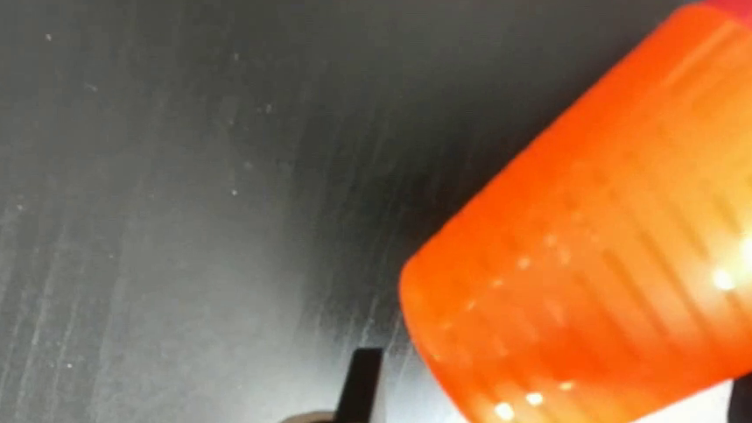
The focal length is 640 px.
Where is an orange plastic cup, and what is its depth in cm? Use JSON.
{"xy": [681, 238], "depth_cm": 11.0}
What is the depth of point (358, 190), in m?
0.174
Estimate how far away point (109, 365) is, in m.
0.180
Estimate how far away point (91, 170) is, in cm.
17.0
